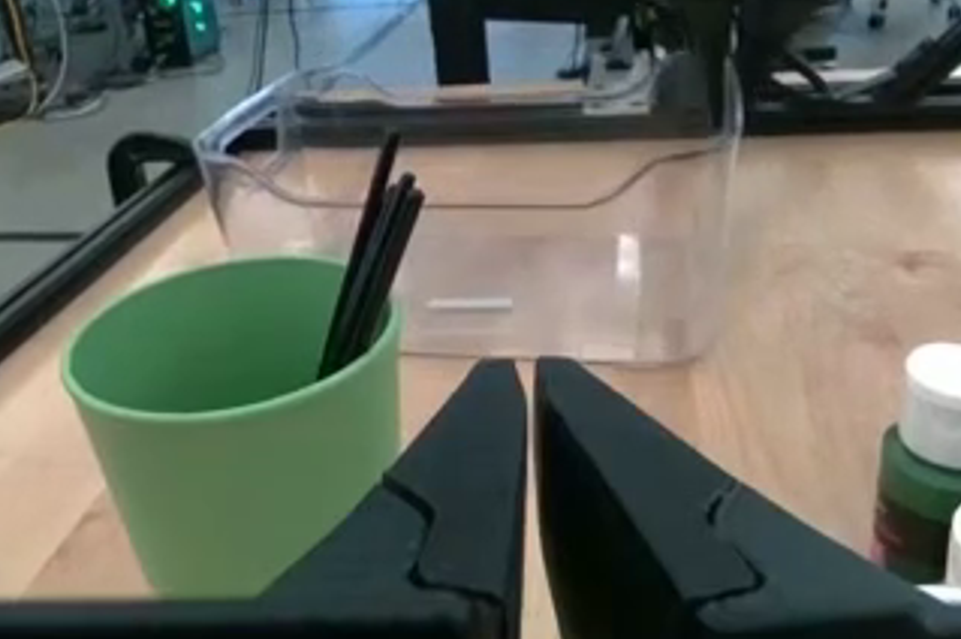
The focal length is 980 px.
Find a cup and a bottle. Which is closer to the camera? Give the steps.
Cup: pixel (242, 447), depth ≈ 21.4 cm
Bottle: pixel (950, 456), depth ≈ 23.6 cm
Compare the depths: 21.4 < 23.6
Closer to the camera: cup
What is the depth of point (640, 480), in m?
0.07
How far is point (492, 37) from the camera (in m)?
1.22
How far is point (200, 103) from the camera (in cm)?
427.9
